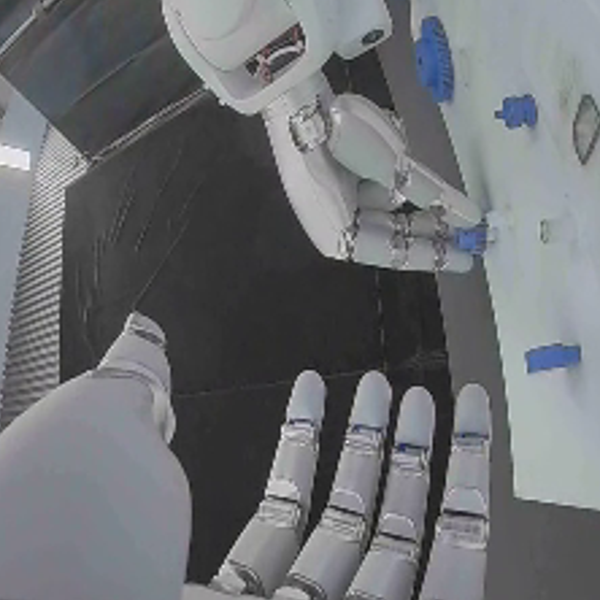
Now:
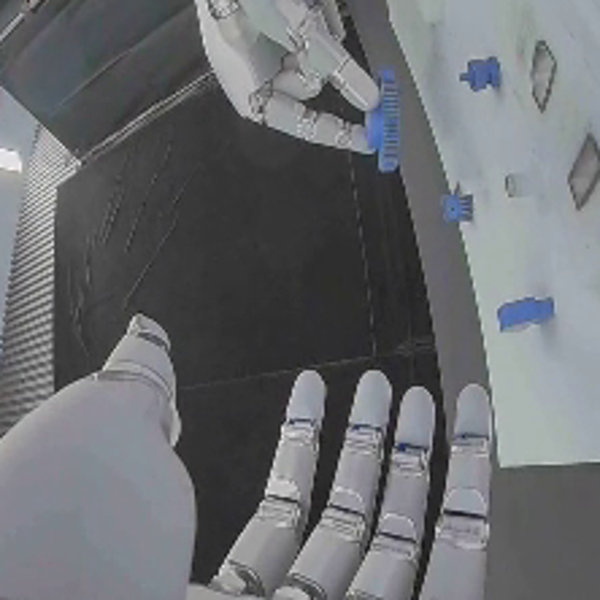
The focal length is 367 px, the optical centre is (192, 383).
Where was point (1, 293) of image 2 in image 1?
[8, 292]
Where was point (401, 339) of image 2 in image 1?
[412, 351]
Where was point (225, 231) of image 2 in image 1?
[236, 238]
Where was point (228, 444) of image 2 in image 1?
[235, 452]
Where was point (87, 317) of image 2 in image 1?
[95, 320]
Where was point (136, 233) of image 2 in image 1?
[145, 237]
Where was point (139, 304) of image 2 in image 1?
[143, 306]
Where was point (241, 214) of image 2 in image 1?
[252, 222]
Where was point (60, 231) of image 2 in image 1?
[69, 231]
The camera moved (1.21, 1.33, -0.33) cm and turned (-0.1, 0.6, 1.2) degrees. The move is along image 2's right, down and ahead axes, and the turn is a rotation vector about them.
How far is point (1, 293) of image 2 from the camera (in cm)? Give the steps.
Same point in image 1: (8, 292)
Lens distortion: too large to triangulate
Depth by eye ≈ 194.0 cm
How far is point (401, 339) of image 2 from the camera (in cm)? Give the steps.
Same point in image 1: (412, 351)
Lens distortion: too large to triangulate
Depth by eye ≈ 71.5 cm
